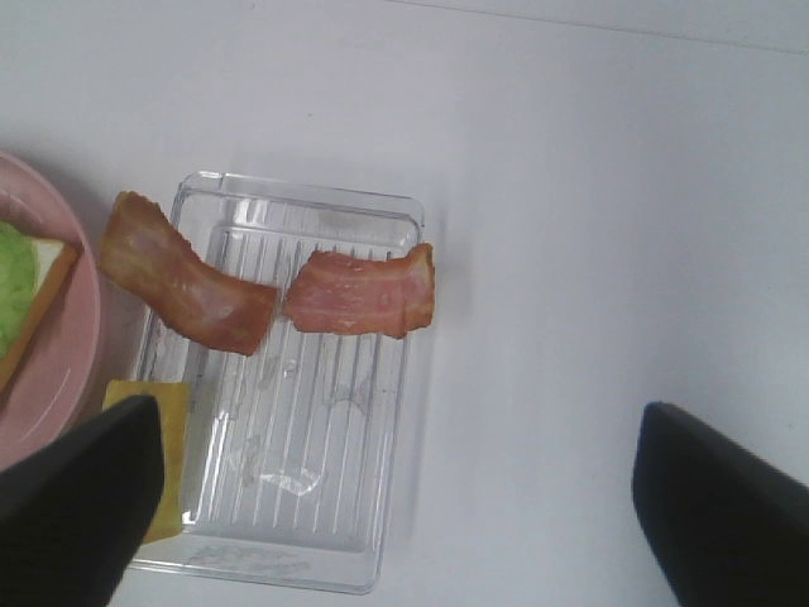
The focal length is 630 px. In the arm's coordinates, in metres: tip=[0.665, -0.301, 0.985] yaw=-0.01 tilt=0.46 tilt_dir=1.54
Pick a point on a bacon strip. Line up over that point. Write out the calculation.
Bacon strip: pixel (220, 310)
Where the gripper would land: (388, 373)
Gap right in the picture ~ -0.095 m
Gap up in the picture ~ 0.035 m
Picture right, in the arm's axes = (cos(yaw), sin(yaw)) = (cos(-0.01), sin(-0.01)) = (1.000, -0.010)
Picture up, in the arm's axes = (-sin(yaw), cos(yaw)) = (0.010, 1.000)
Move = gap right * picture right + gap up * picture up = -0.095 * (1.000, -0.010) + 0.035 * (0.010, 1.000) = (-0.095, 0.036) m
Target = tip + move = (0.665, -0.301) + (-0.095, 0.036) = (0.570, -0.265) m
Distance to move = sqrt((-0.095)**2 + 0.036**2) = 0.102 m
Already lined up (within 0.02 m)? 0.102 >= 0.02, so no
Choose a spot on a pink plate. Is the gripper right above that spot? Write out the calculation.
Pink plate: pixel (43, 397)
Where the gripper would land: (388, 373)
Gap right in the picture ~ -0.190 m
Gap up in the picture ~ -0.014 m
Picture right, in the arm's axes = (cos(yaw), sin(yaw)) = (cos(-0.01), sin(-0.01)) = (1.000, -0.010)
Picture up, in the arm's axes = (-sin(yaw), cos(yaw)) = (0.010, 1.000)
Move = gap right * picture right + gap up * picture up = -0.190 * (1.000, -0.010) + (-0.014) * (0.010, 1.000) = (-0.190, -0.012) m
Target = tip + move = (0.665, -0.301) + (-0.190, -0.012) = (0.475, -0.313) m
Distance to move = sqrt((-0.190)**2 + (-0.012)**2) = 0.190 m
Lined up (within 0.02 m)? 0.190 >= 0.02, so no
